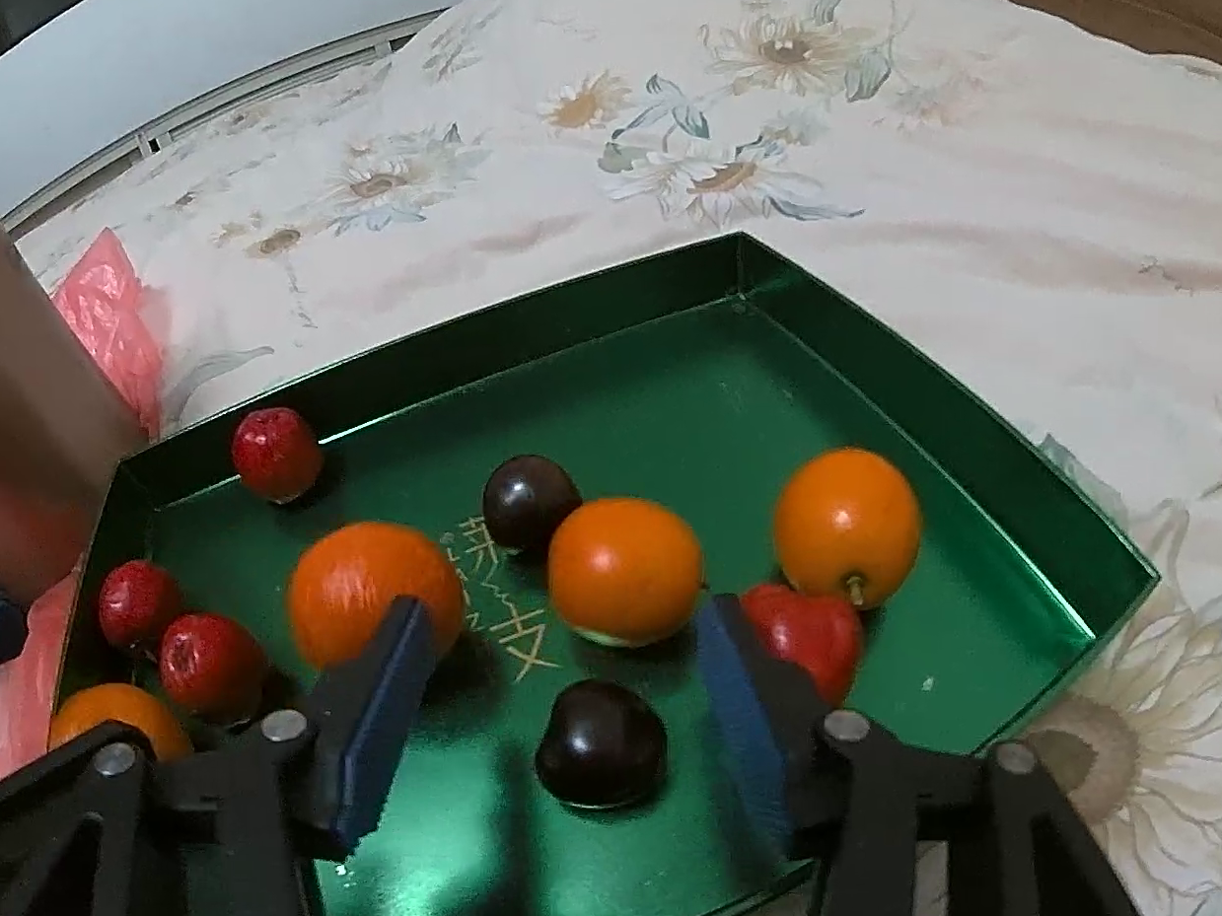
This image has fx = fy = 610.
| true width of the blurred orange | 1.4 inches |
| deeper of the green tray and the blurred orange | the green tray |
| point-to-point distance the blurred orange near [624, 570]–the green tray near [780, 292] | 6.3 inches |
